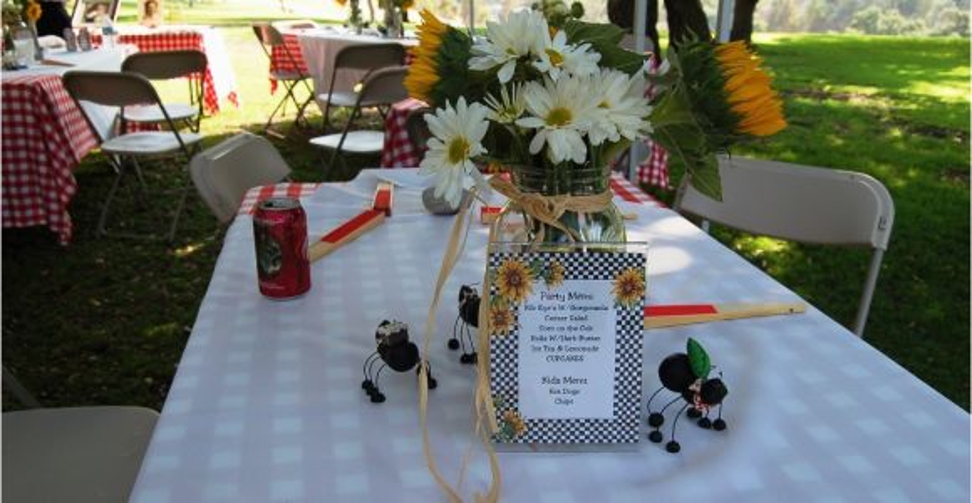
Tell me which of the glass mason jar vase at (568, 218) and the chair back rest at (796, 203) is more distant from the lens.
I'd go with the chair back rest.
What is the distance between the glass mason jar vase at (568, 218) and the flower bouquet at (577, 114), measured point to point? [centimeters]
~12.8 centimeters
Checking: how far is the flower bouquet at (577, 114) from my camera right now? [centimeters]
Roughly 106.1 centimeters.
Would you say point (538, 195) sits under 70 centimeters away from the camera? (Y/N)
N
